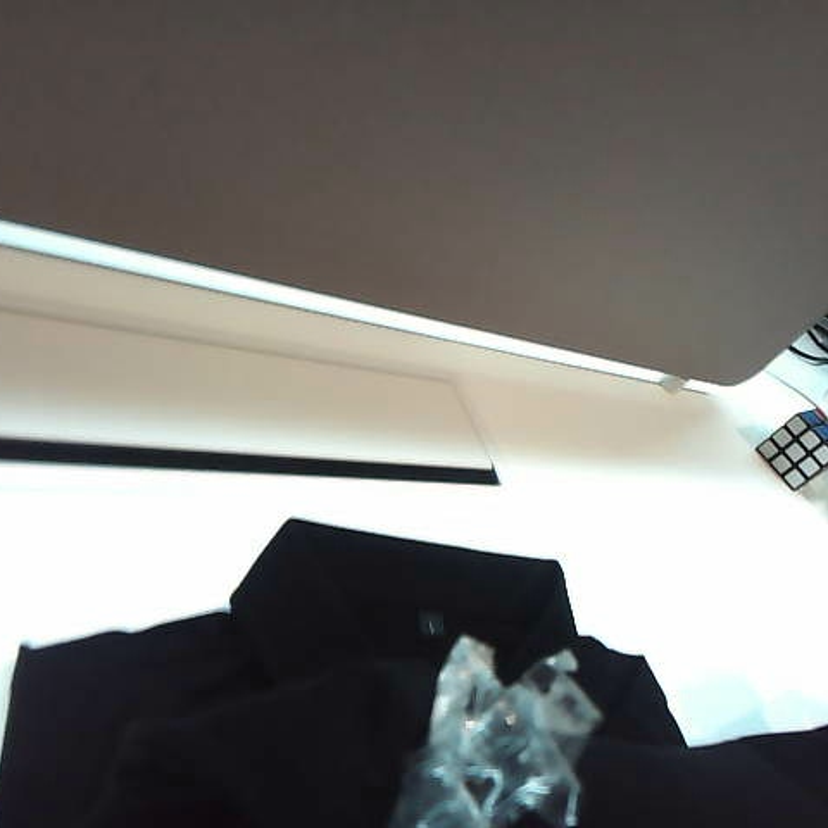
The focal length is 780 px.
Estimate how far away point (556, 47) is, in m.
0.42
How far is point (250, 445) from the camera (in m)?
0.41
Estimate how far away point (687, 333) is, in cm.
70.7
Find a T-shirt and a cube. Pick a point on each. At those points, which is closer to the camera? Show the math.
T-shirt: pixel (342, 640), depth ≈ 34.8 cm
Cube: pixel (801, 451), depth ≈ 80.5 cm
Comparison: 34.8 < 80.5
Answer: T-shirt
